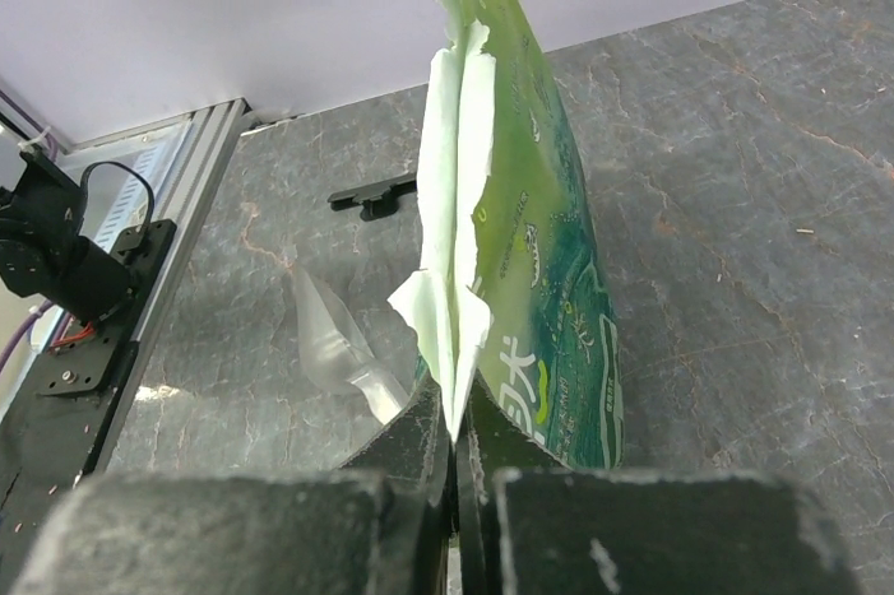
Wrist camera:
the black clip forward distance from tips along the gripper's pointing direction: 30.5 centimetres
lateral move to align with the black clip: left by 6.9 centimetres
